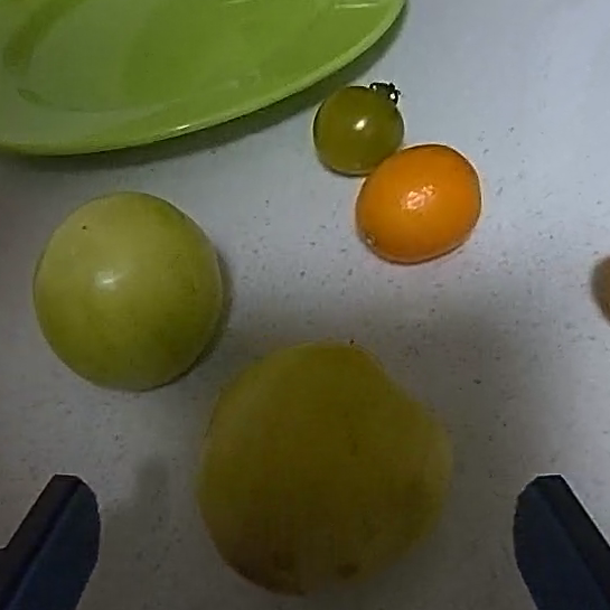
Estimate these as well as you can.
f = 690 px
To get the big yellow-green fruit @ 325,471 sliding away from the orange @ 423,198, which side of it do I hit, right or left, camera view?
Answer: right
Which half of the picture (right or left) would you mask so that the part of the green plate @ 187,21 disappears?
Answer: left
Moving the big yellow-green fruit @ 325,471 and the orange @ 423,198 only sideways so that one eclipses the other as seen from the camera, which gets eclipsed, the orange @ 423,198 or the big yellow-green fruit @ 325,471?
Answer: the orange
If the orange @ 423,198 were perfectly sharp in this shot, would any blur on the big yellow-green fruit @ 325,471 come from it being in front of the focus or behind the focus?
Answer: in front of the focus
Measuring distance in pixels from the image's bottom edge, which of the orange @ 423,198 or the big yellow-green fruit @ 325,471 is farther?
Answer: the orange
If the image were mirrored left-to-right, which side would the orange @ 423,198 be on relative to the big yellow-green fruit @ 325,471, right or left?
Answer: left
